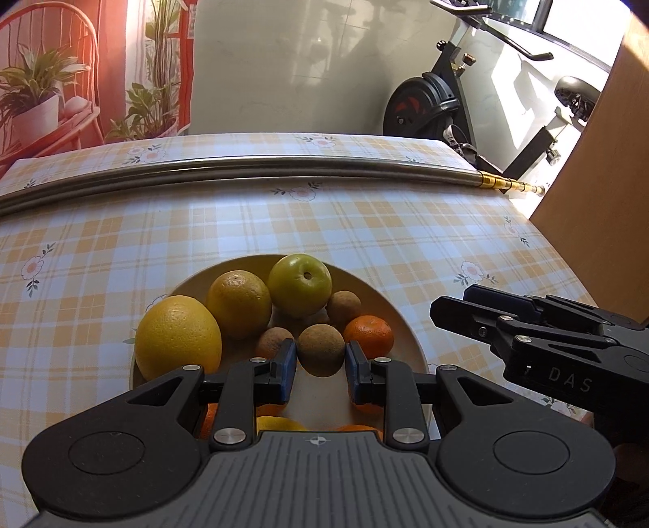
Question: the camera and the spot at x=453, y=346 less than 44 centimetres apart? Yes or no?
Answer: Yes.

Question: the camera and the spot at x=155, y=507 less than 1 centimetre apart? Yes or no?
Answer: No.

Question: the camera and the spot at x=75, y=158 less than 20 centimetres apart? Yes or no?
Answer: No.

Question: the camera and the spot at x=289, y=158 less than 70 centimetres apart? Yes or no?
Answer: Yes.

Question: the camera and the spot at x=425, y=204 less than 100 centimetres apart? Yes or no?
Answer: Yes.

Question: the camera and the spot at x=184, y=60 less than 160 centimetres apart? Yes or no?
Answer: Yes.

